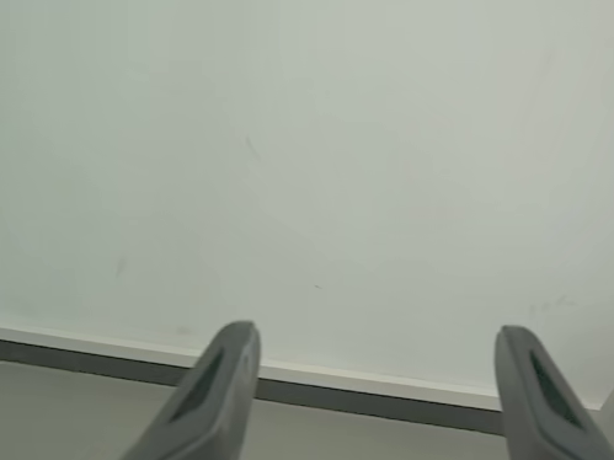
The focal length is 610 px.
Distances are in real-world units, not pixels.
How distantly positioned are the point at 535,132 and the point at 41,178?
2.021ft

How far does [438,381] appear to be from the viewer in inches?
30.16

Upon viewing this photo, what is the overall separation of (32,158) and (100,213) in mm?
106

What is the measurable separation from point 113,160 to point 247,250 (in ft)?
0.64

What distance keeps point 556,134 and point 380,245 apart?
0.764 ft

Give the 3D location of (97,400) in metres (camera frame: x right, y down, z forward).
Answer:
(-0.300, 0.245, 0.886)

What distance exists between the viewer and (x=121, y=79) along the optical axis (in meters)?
0.75

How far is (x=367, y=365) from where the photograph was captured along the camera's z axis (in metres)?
0.79

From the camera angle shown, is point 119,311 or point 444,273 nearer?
point 444,273

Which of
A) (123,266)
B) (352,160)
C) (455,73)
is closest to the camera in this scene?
(455,73)

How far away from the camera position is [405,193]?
0.69 meters

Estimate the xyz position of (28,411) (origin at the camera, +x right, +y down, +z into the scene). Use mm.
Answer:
(-389, 256, 873)

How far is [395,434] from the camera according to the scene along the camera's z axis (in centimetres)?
78.2

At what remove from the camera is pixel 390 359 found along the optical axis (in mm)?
776

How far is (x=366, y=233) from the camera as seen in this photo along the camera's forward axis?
721 millimetres

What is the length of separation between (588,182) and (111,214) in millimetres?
585

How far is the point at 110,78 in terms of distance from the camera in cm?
75.1

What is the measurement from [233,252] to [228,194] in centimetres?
7.6

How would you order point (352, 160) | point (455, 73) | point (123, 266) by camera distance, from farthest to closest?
1. point (123, 266)
2. point (352, 160)
3. point (455, 73)

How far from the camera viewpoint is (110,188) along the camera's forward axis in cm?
80.9

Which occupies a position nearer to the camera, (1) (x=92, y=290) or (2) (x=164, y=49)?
(2) (x=164, y=49)

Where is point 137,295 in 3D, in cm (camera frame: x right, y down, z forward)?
(-23.3, 9.2, 86.2)

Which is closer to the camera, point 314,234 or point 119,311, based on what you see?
point 314,234
